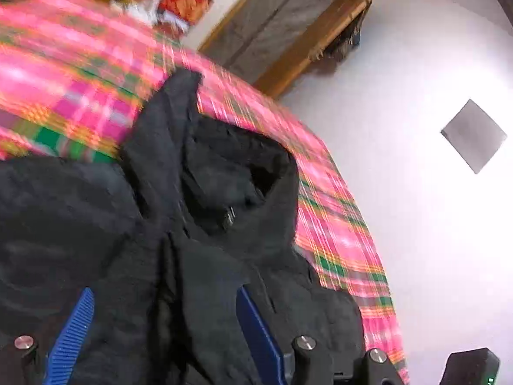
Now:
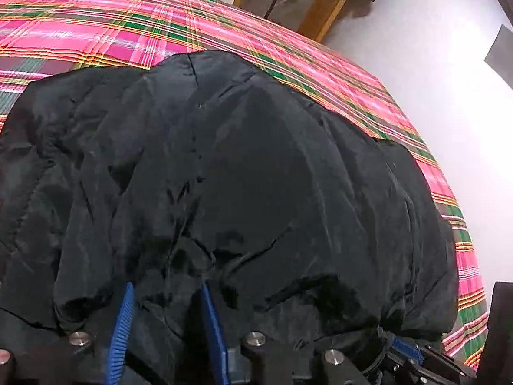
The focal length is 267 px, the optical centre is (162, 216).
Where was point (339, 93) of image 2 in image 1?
hidden
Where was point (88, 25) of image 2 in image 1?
[46, 66]
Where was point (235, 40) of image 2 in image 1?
hidden
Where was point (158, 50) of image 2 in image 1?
[103, 109]
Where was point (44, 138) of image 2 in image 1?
out of view
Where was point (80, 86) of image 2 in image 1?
[13, 183]
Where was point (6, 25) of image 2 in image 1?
out of view
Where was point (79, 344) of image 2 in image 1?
on the gripper
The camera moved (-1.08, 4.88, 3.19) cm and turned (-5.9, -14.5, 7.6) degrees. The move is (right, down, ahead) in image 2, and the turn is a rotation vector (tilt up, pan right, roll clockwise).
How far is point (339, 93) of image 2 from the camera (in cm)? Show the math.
Same point in image 1: hidden, so can't triangulate
Depth ≈ 50.8 cm
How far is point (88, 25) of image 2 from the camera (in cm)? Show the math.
Same point in image 1: (46, 66)
Lens distortion: too large to triangulate
Depth ≈ 33.2 cm
